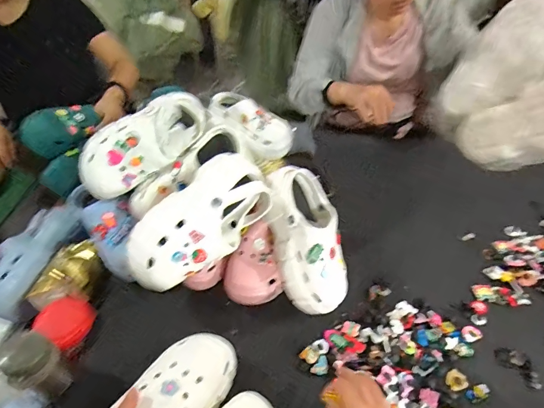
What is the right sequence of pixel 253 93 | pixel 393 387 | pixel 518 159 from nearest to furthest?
pixel 393 387 → pixel 518 159 → pixel 253 93

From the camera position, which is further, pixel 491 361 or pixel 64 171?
pixel 64 171

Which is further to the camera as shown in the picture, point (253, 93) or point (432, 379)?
point (253, 93)

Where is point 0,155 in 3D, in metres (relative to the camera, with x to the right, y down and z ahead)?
(-0.658, -0.118, 0.853)

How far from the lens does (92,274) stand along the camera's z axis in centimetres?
65.1

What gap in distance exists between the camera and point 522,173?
88.0 centimetres

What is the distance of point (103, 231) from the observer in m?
0.64

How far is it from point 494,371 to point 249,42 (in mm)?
1573

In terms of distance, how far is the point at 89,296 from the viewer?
0.63 m

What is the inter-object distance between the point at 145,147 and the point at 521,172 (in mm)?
886

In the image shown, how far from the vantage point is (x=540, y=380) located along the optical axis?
557mm

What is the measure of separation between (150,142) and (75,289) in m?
0.30

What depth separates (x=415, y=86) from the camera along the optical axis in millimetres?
1098

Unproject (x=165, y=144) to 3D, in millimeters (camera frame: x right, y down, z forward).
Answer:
(-189, -106, 625)

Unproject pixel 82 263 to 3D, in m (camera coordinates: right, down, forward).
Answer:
(-0.355, 0.112, 0.659)

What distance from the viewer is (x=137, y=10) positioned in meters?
1.97

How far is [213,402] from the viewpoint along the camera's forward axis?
49.3 cm

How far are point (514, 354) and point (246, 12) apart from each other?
60.57 inches

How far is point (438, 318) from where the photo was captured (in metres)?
0.62

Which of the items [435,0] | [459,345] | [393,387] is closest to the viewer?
[393,387]

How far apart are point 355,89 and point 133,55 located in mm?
1487

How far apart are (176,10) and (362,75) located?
158.1cm

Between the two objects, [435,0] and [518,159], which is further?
[435,0]
